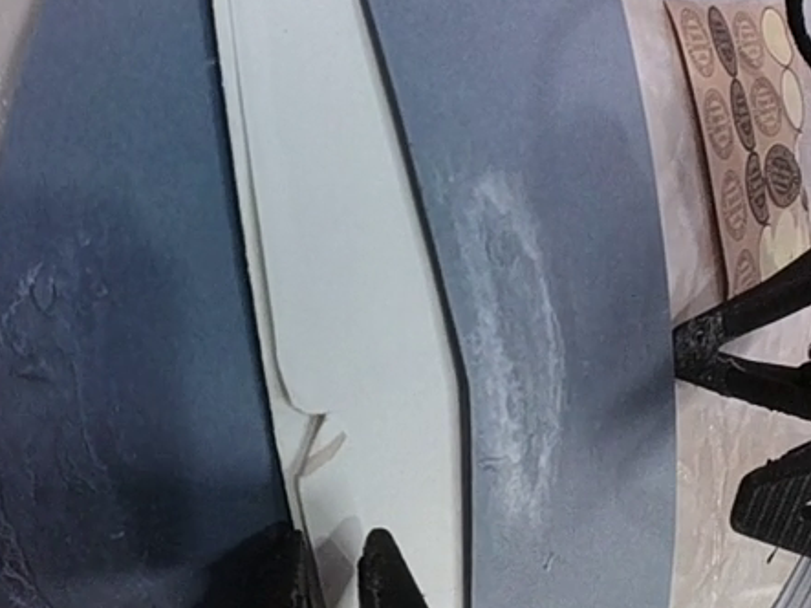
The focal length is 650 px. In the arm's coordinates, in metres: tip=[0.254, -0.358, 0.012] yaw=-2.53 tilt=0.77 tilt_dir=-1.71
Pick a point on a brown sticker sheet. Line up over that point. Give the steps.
Brown sticker sheet: at (746, 68)
Going straight down, the gripper lands at: (319, 546)
Offset right in the picture ≈ 0.195 m
Offset up in the picture ≈ 0.119 m
Picture right, in the arm's axes = (cos(yaw), sin(yaw)) = (cos(-2.53), sin(-2.53)) = (-0.819, -0.574)
Picture up, in the arm's axes = (-sin(yaw), cos(yaw)) = (0.574, -0.819)
Move = offset right × picture right + offset up × picture up = 0.195 × (-0.819, -0.574) + 0.119 × (0.574, -0.819) = (-0.091, -0.209) m
Target = tip + move = (0.254, -0.358) + (-0.091, -0.209) = (0.163, -0.567) m
Length of the move = √((-0.091)² + (-0.209)²) = 0.228 m
Already lined up (within 0.02 m)? 0.228 ≥ 0.02, so no
